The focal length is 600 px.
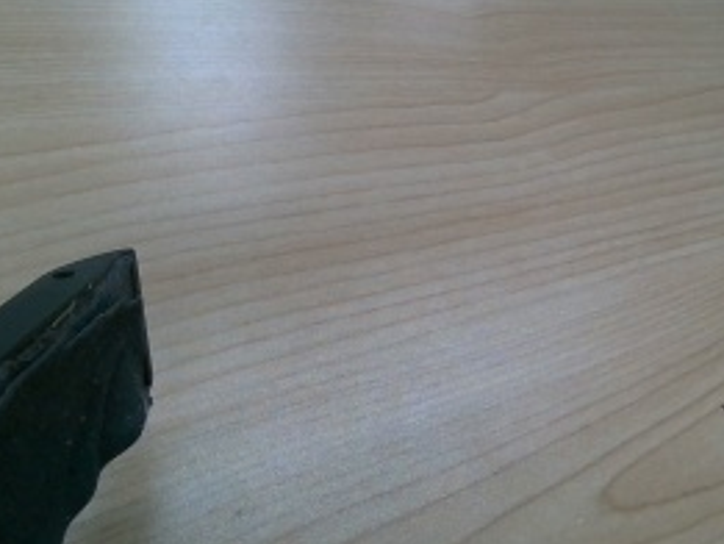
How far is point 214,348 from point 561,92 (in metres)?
0.17

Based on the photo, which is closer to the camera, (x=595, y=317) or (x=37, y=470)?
(x=37, y=470)

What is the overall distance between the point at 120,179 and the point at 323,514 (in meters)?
0.09

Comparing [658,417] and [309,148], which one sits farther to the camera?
[309,148]

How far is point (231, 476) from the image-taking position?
0.369ft

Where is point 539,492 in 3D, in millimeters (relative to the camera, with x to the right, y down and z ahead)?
(37, 46, 125)

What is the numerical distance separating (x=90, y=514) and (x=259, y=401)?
3.5 centimetres

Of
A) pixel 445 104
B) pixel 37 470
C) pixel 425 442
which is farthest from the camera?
pixel 445 104

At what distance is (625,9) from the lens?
11.18 inches

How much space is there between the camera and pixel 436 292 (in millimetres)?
151

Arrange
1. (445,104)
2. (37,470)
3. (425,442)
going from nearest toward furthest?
(37,470), (425,442), (445,104)

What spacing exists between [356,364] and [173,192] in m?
0.06

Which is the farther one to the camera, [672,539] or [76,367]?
[672,539]

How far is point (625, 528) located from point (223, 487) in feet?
0.27

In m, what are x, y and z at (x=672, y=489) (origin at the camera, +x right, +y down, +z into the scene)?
(0.070, 0.049, 0.133)

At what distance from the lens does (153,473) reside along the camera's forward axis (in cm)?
11.0

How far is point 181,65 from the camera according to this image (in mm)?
178

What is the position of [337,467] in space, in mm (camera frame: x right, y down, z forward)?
(-5, 38, 118)

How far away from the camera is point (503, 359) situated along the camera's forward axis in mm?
143

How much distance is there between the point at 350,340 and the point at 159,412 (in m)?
0.04

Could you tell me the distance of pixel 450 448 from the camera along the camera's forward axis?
12.6 centimetres

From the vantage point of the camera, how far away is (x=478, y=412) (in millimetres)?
133

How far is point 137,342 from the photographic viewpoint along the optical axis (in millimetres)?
87
